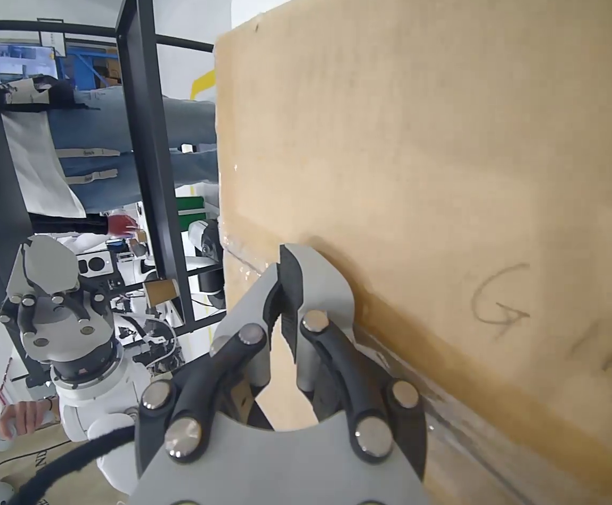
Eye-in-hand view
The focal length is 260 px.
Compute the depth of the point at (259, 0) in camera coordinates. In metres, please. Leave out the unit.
0.326

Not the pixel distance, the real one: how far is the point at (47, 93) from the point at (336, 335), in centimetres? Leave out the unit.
94.3

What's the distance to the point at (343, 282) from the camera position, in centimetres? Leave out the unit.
9.8

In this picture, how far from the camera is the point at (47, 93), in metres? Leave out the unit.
0.573

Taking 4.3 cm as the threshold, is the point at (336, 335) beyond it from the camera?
yes

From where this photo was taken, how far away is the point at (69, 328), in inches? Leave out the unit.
8.8

